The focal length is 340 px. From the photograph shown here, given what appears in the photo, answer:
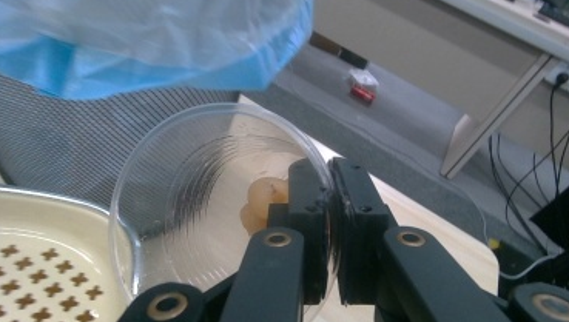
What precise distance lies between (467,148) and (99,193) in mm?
1572

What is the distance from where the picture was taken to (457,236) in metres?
0.419

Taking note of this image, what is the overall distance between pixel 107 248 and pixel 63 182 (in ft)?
0.302

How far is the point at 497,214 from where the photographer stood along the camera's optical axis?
1504 millimetres

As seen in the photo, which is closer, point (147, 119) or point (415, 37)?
point (147, 119)

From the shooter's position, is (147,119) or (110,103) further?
(147,119)

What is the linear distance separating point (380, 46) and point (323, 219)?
1.518 m

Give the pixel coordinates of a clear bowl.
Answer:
(198, 201)

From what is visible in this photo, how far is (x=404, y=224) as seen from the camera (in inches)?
16.05

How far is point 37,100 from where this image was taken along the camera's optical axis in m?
0.189

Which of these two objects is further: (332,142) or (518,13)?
(332,142)

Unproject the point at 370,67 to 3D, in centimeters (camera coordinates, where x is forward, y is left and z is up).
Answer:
(214.5, -55.8, 60.5)

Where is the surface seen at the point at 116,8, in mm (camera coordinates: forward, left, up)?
(136, 67, 61)

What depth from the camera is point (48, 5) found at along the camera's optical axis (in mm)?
128

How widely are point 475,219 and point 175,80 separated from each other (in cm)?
159.2

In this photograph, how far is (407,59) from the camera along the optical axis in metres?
1.413

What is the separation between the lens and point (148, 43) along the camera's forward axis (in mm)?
152

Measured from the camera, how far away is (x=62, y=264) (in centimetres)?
17.7
